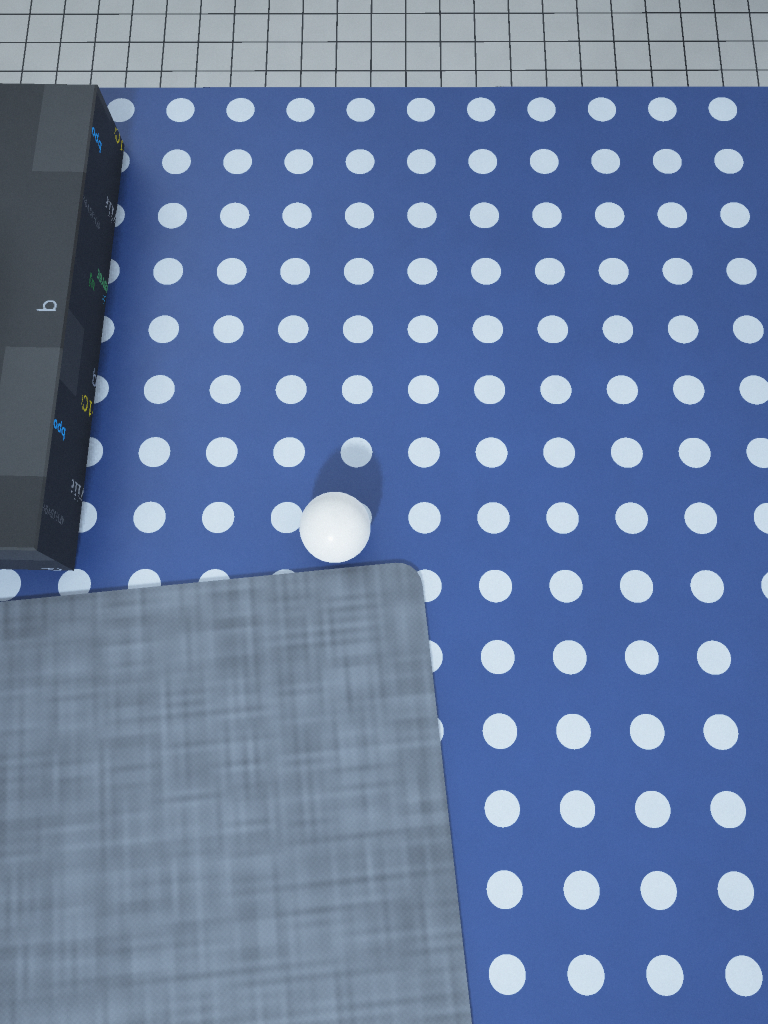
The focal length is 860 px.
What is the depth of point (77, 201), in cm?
31.3
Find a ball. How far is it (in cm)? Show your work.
Position in the image: (334, 527)
Endpoints: (299, 527), (369, 527)
Size in the image = 369 - 299 = 70 px
Physical size: about 2.4 cm
Depth = focal length * physical size / size in the image = 860 * 2.4 / 70 = 29.5 cm
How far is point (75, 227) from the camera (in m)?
0.310
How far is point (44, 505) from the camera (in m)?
0.286
